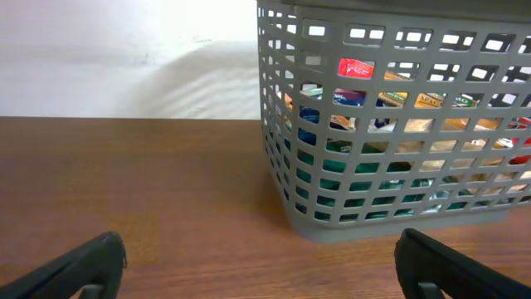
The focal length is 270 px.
shift to point the fingers at the basket near (x=395, y=87)	right 10.0 cm, up 2.5 cm
depth of the basket near (x=395, y=87)	20.6 cm
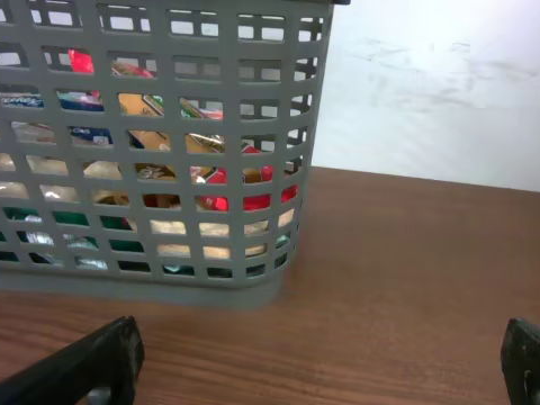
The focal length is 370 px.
depth of the basket near (x=117, y=213)	26.2 cm
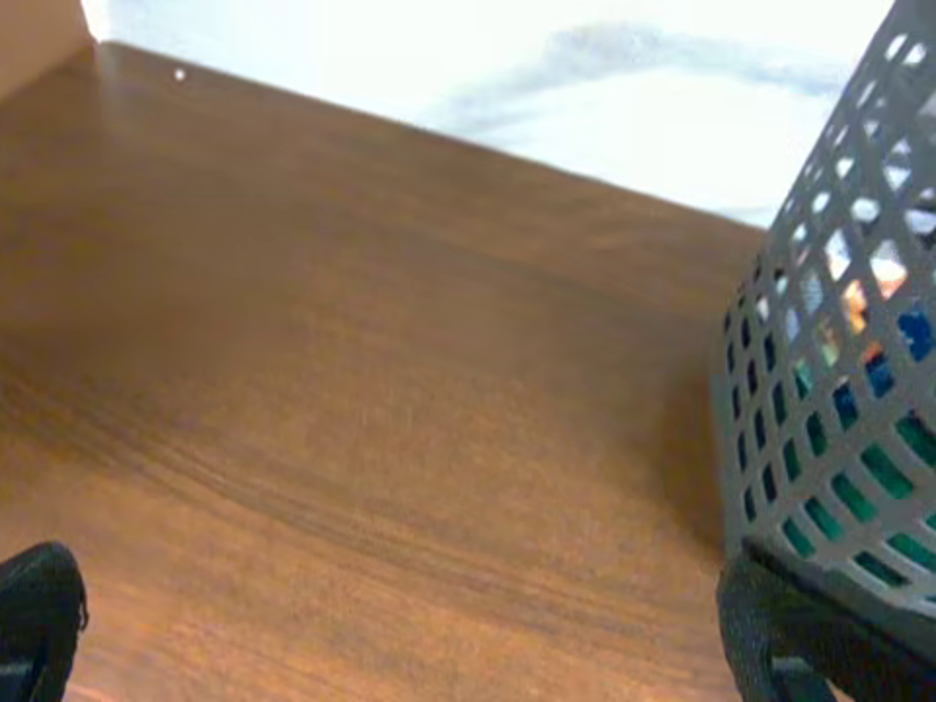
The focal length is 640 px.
depth of the basket near (x=874, y=363)	24.7 cm
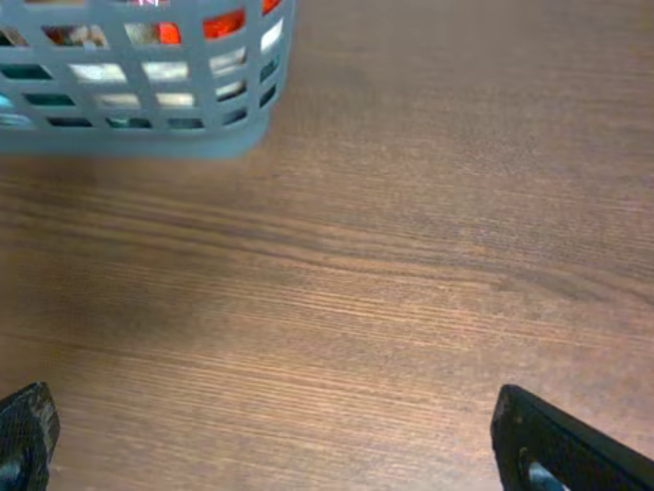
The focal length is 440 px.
depth of the basket near (x=135, y=77)	21.9 cm
